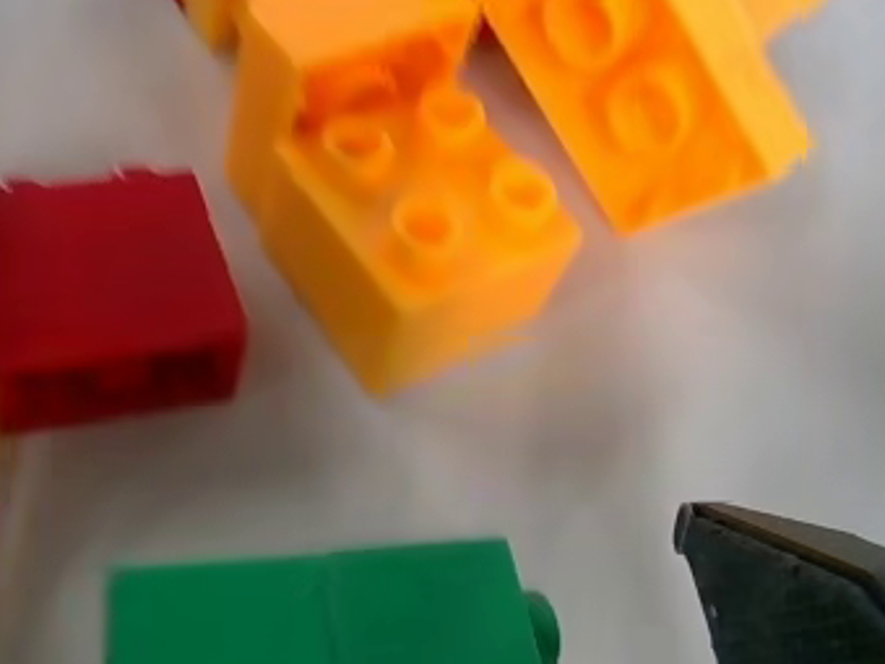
Which way should I push the yellow-orange brick @ (x=420, y=238) to get it closer to the block @ (x=102, y=285): right or left, from the camera's view?
Answer: left
If the block @ (x=102, y=285) were slid sideways to the nearer side edge of the photo, which edge would it reach, left or right?
Answer: left
